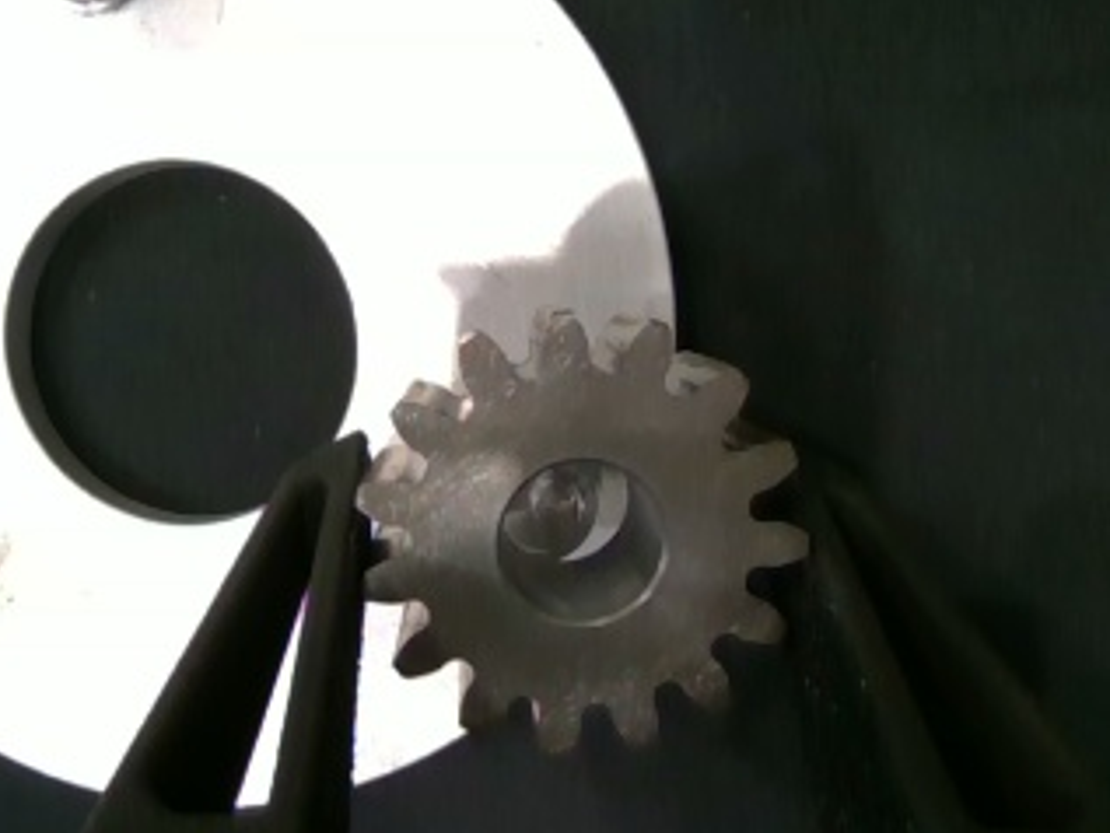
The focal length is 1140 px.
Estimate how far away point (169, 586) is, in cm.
16.2
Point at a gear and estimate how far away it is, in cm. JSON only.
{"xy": [519, 565], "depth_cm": 11.2}
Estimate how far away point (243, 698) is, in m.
0.09
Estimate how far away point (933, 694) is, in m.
0.09
